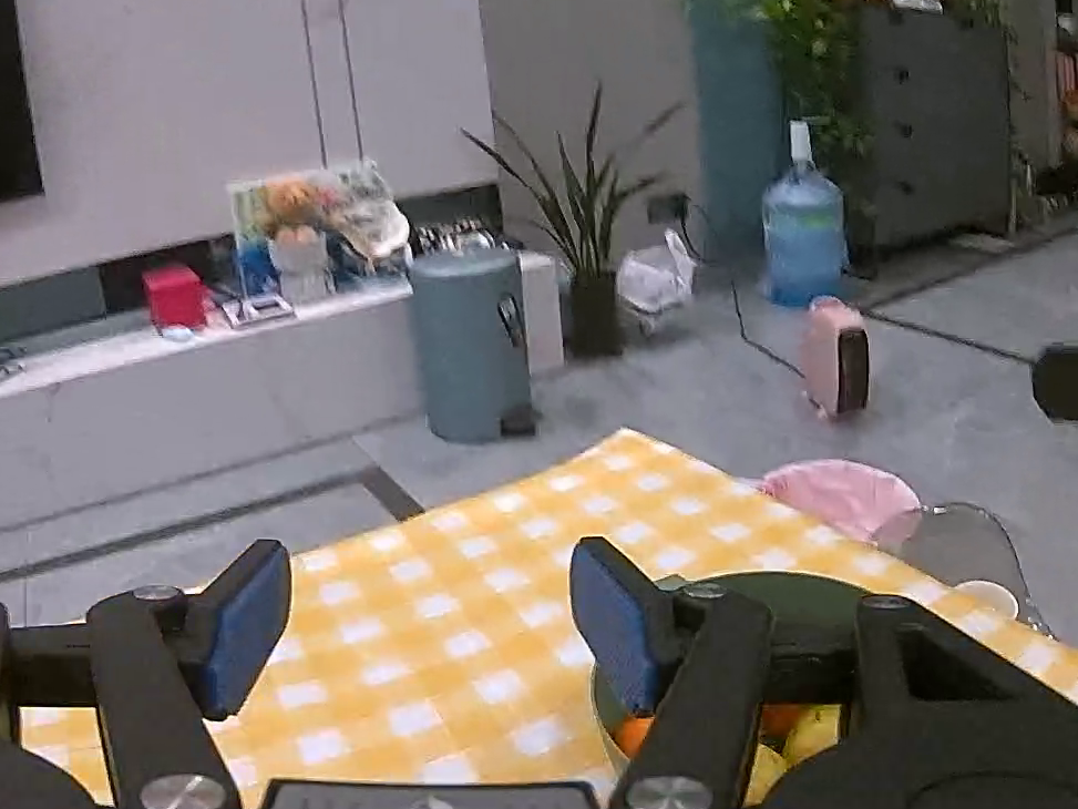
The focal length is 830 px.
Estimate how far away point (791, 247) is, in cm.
232.0
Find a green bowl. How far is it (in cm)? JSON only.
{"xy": [834, 597], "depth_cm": 43.7}
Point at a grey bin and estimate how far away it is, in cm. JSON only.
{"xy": [471, 347], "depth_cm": 177.3}
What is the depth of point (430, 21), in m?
2.033
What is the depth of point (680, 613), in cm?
10.0
